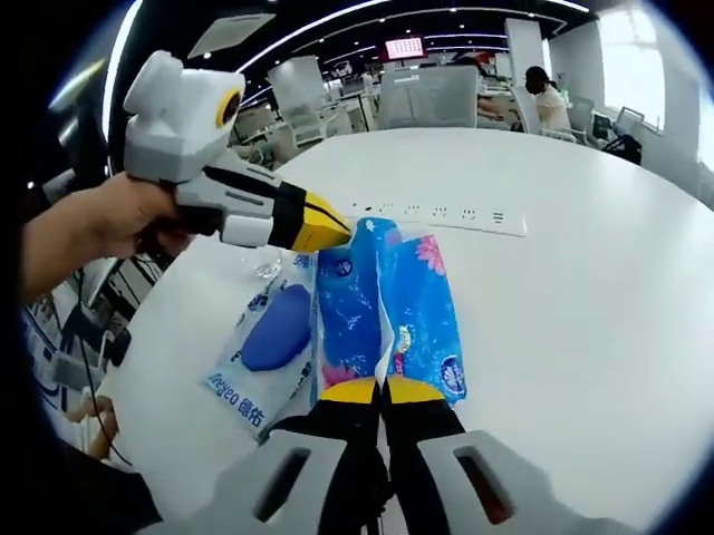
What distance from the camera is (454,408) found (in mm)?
157

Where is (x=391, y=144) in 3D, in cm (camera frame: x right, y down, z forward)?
(3.9, -38.5, 64.6)

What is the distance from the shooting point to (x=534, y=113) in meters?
1.107

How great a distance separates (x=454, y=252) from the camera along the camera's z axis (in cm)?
27.6

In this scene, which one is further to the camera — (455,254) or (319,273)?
(455,254)

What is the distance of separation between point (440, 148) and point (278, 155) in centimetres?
364.4

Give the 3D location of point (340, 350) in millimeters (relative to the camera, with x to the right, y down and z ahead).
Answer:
(-23, 49, 137)

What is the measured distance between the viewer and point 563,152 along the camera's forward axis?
0.464m

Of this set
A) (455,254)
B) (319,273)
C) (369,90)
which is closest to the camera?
(319,273)

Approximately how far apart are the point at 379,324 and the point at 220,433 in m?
0.220

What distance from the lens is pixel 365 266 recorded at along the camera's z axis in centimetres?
15.5

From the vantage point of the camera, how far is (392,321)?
144 mm

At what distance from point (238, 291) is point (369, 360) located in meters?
0.278

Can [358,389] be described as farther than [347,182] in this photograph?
No

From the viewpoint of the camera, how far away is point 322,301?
0.154 m

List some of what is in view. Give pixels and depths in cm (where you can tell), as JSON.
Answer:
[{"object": "long white power strip", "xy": [441, 214], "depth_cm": 33.6}, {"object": "large white oval table", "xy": [581, 290]}]

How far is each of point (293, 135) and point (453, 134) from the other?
2.872 meters

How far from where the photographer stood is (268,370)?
203 millimetres
